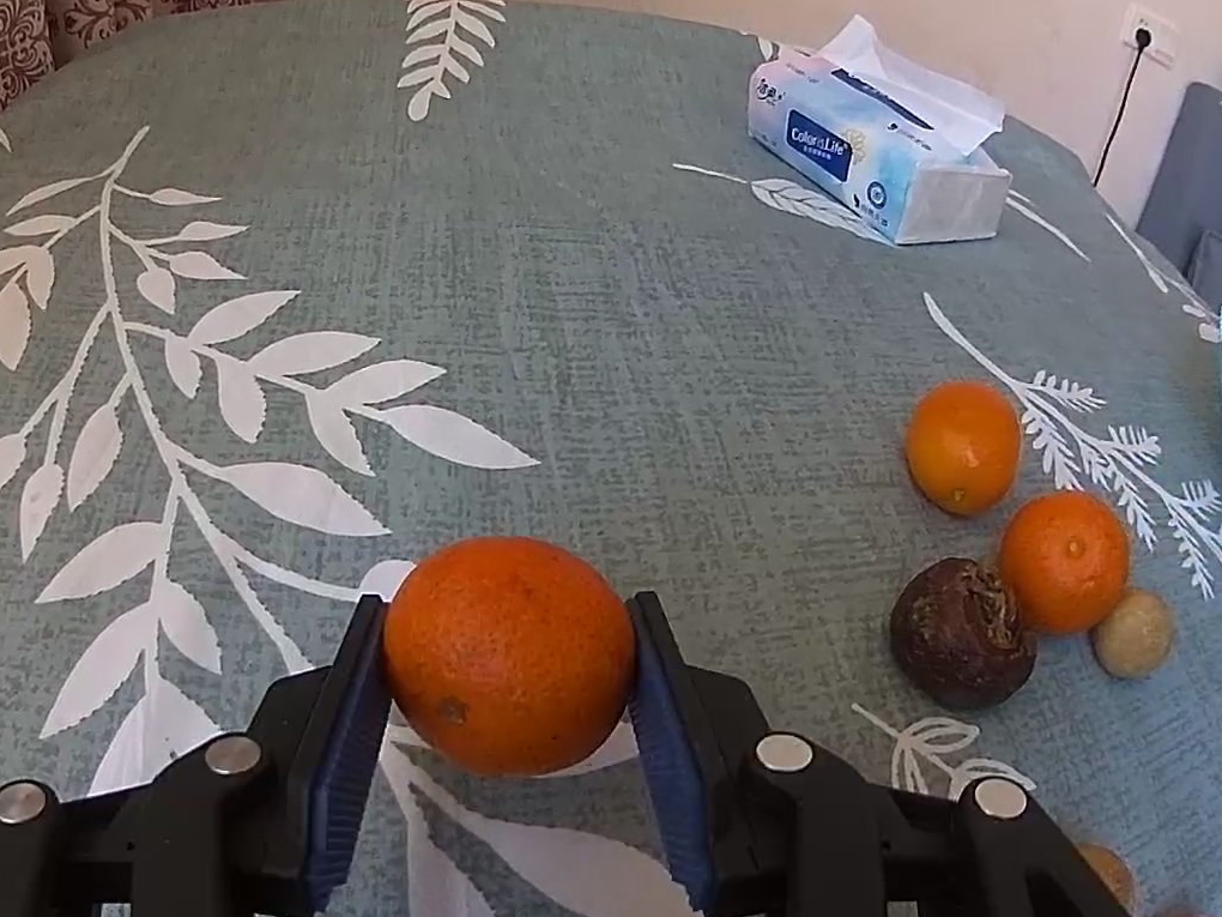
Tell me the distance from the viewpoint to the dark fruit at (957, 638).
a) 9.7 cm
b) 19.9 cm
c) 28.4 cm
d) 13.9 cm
d
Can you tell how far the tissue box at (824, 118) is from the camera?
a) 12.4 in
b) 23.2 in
a
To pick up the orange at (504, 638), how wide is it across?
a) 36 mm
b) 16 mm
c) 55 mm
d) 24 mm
a
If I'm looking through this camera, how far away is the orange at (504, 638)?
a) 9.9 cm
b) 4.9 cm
a
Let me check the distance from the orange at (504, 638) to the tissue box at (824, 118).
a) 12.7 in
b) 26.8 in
a
